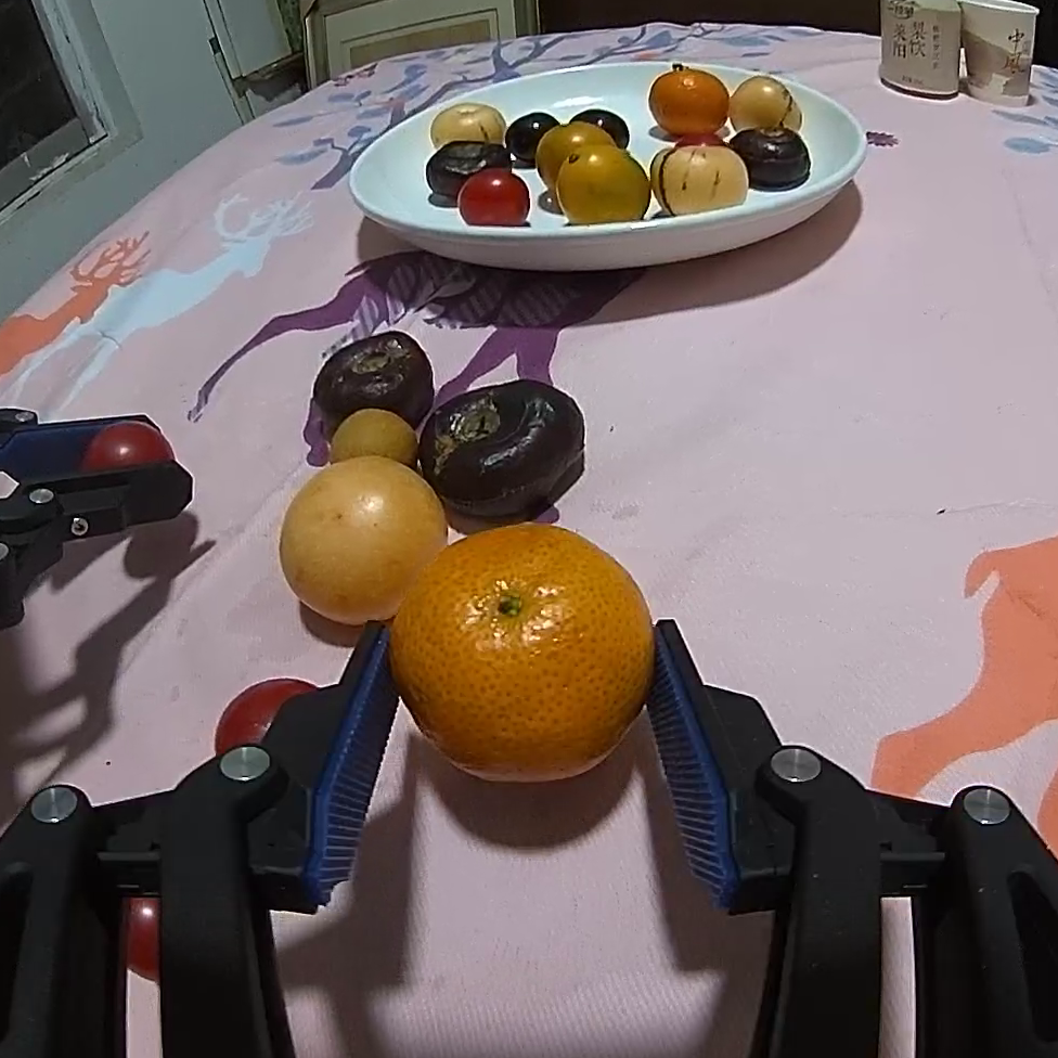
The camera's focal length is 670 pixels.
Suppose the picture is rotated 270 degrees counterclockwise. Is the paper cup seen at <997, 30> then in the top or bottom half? bottom
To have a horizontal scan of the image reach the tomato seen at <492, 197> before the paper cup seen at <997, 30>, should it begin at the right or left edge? left
